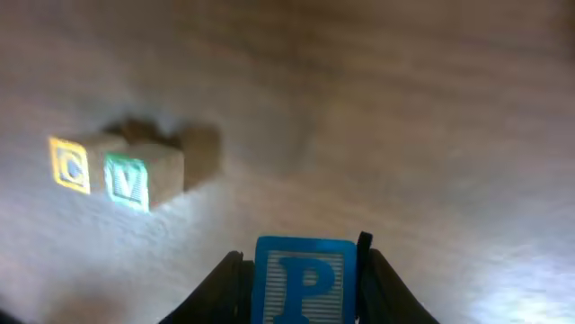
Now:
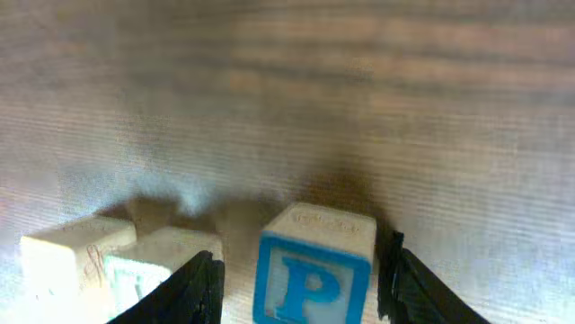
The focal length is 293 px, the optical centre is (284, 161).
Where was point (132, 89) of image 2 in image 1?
[125, 40]
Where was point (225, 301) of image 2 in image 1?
[185, 193]
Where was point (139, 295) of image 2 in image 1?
[127, 180]
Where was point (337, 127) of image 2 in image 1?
[258, 84]
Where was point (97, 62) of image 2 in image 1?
[98, 15]
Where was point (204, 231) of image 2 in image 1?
[173, 146]
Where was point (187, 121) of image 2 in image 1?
[163, 68]
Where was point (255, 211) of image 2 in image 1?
[206, 135]
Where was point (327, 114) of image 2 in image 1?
[253, 75]
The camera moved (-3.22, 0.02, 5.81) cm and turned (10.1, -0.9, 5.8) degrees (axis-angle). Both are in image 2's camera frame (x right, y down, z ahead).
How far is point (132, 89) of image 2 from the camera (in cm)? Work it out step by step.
Match in image 1: (125, 40)
Lens distortion: small
Corrected for the turn = (125, 40) rotated by (-10.1, 0.9, -5.8) degrees = (130, 113)
Disparity in y = 113 - 89 = 24 px
Pixels from centre = 113 - 161 = -48 px
Depth = (focal length * move down - pixels from centre * move ahead) / disparity = (293 * 0.02 - (-48) * 5.81) / 24 = (5.86 - (-278.88)) / 24 = 284.74 / 24 = 11.9 cm
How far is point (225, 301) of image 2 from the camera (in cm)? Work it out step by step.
Match in image 1: (185, 193)
Lens distortion: small
Corrected for the turn = (185, 193) rotated by (-10.1, 0.9, -5.8) degrees = (193, 257)
Disparity in y = 257 - 301 = -44 px
Pixels from centre = 257 - 161 = 96 px
Depth = (focal length * move down - pixels from centre * move ahead) / disparity = (293 * 0.02 - 96 * 5.81) / (-44) = (5.86 - 557.76) / (-44) = -551.9 / (-44) = 12.5 cm
